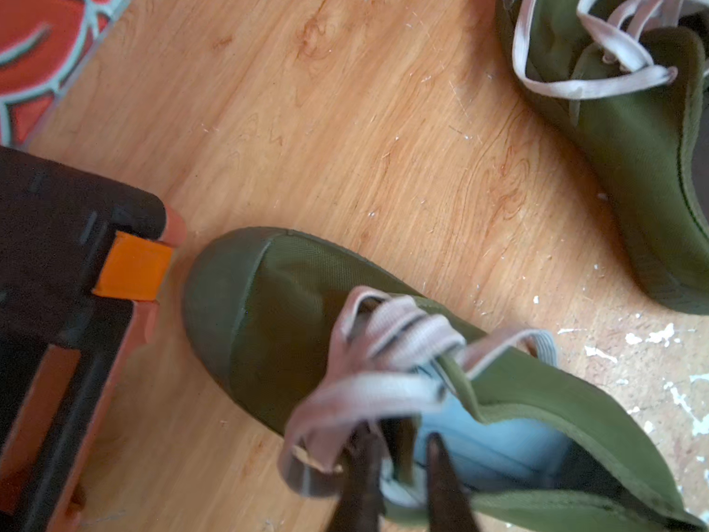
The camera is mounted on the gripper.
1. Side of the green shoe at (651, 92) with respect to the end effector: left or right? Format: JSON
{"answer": "right"}
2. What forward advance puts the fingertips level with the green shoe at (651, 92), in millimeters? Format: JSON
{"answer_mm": 130}
